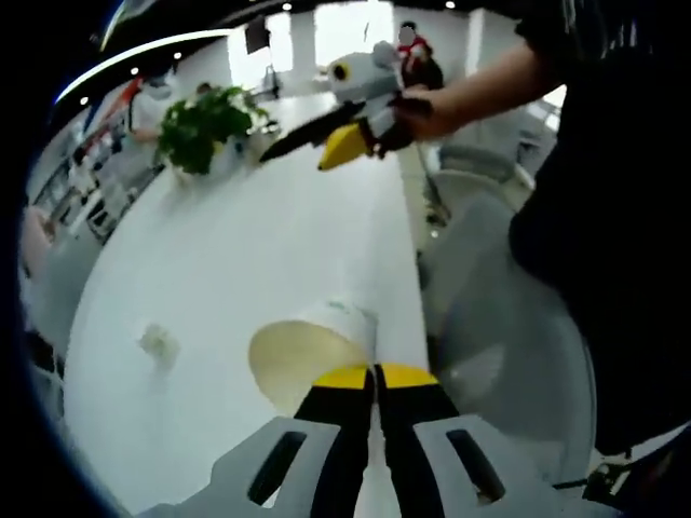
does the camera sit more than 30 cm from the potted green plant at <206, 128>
Yes
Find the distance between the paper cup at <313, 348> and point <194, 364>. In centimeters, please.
It's about 32.6 cm.
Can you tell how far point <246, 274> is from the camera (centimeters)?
The camera is 36.5 cm from point <246, 274>.
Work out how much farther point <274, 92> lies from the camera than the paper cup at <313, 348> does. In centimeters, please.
Close to 149.3 cm.
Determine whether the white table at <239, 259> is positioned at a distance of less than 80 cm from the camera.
Yes
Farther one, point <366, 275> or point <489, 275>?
The farther one is point <366, 275>.
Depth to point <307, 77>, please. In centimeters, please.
It's roughly 328.0 cm from the lens.
